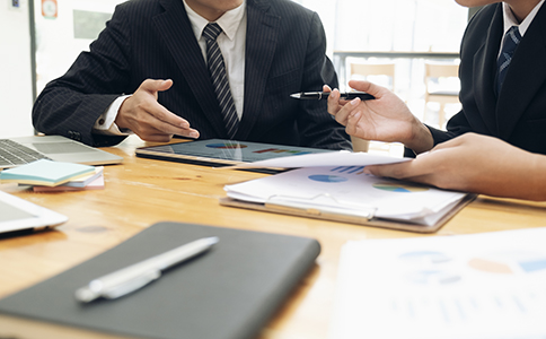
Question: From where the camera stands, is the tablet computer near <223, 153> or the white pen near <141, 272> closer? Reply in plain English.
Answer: Checking the tablet computer near <223, 153> against the white pen near <141, 272>, the one with less depth is the white pen.

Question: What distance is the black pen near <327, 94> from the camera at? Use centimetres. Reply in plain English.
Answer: The scene depth at the black pen near <327, 94> is 100.4cm.

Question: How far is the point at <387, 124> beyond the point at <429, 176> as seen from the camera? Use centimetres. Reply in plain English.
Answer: The point at <387, 124> is more remote from the camera than the point at <429, 176> by 26.1cm.

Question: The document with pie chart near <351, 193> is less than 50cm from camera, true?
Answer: no

